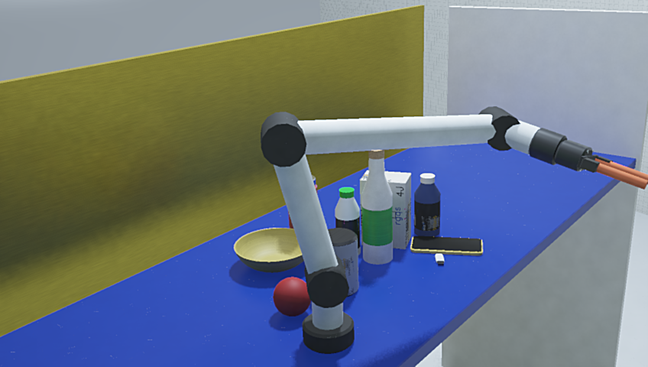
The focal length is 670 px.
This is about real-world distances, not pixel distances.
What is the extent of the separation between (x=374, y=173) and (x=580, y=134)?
946 millimetres

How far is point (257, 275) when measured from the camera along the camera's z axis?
131.1 centimetres

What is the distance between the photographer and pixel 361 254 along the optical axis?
1.378 m

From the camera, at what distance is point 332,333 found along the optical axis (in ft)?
3.421

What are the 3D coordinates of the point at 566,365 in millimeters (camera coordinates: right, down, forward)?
(799, 598, 2213)

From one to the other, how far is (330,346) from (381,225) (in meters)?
0.330

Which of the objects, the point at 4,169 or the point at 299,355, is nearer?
the point at 299,355

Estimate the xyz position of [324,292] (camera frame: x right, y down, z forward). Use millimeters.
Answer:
(1, 165, 1019)

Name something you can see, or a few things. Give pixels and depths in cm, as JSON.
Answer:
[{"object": "bowl", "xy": [270, 250], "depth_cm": 139.5}, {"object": "ball", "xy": [291, 297], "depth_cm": 112.6}, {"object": "bottle", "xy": [377, 212], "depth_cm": 129.7}, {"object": "phone", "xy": [447, 245], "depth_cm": 138.3}]

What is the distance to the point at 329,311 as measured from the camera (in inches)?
41.06

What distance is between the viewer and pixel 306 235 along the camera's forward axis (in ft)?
3.271

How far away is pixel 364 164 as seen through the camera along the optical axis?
2091mm

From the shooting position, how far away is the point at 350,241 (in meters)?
1.184

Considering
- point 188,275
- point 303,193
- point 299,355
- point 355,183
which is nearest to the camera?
point 303,193

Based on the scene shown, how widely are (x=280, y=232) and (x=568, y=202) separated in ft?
2.301

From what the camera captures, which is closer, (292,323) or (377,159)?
(292,323)

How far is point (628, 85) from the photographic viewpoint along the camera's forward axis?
1837 mm

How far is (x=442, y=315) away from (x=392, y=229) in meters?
0.239
